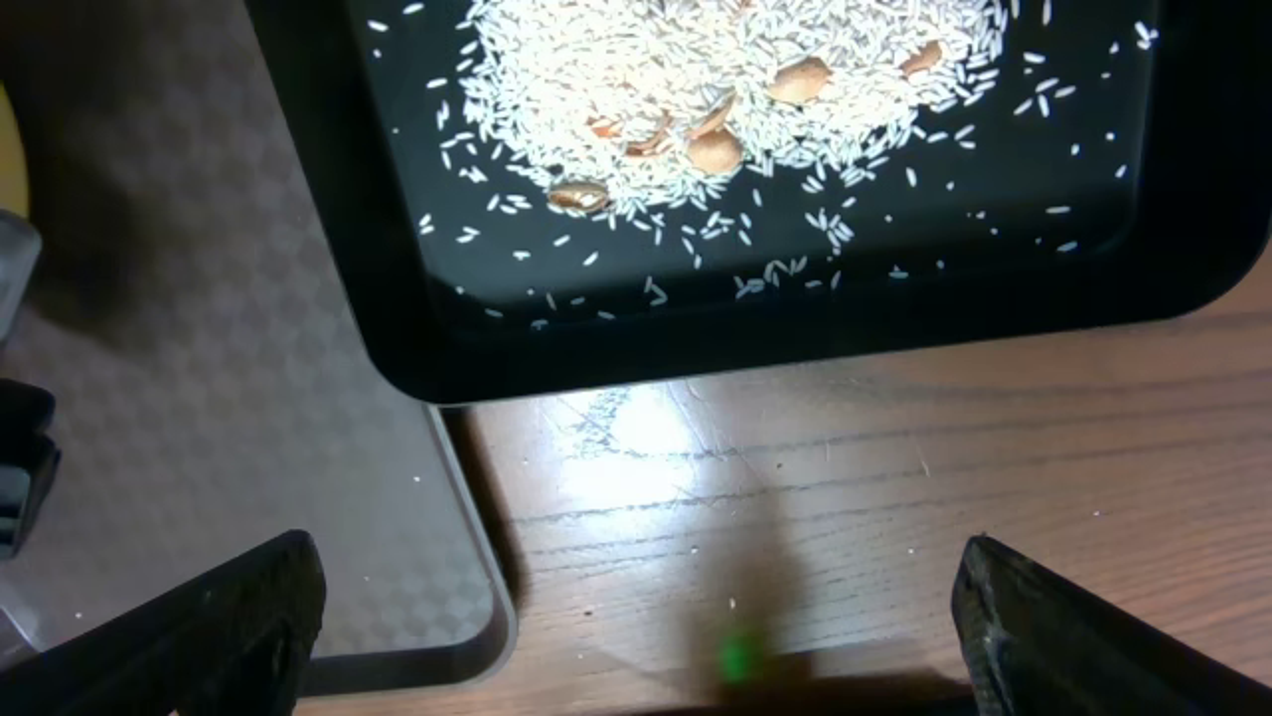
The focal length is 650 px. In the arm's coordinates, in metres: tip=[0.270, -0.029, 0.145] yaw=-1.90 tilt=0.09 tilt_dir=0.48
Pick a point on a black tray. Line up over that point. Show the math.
Black tray: at (1167, 225)
Going straight down, the gripper lands at: (660, 300)
Error right in the image ≈ 0.161 m
Error up in the image ≈ 0.033 m
Image right, in the arm's axes = (cos(yaw), sin(yaw)) = (cos(-1.90), sin(-1.90)) = (-0.323, -0.946)
Image up, in the arm's axes = (-sin(yaw), cos(yaw)) = (0.946, -0.323)
Move = error right × image right + error up × image up = 0.161 × (-0.323, -0.946) + 0.033 × (0.946, -0.323) = (-0.021, -0.163) m
New position = tip + move = (0.270, -0.029) + (-0.021, -0.163) = (0.249, -0.192) m
Distance to move = √((-0.021)² + (-0.163)²) = 0.164 m
Lined up to begin with (within 0.02 m)? 0.164 ≥ 0.02, so no
